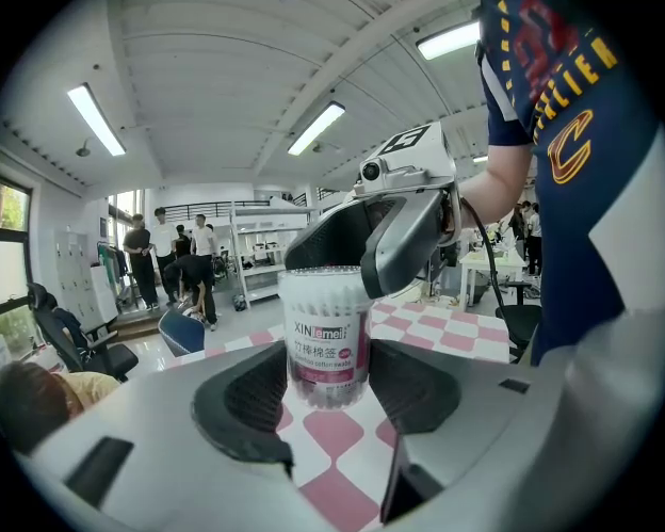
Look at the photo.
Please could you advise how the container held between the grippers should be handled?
Grip it gently and keep it upright.
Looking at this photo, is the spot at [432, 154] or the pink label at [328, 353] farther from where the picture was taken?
spot at [432, 154]
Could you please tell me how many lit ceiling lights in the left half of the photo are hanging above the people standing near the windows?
One light
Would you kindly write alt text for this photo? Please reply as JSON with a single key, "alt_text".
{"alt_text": "A wide-angle view of two grippers holding a clear container of cotton swabs above a pink and white checked tabletop, with people in a bright workshop behind."}
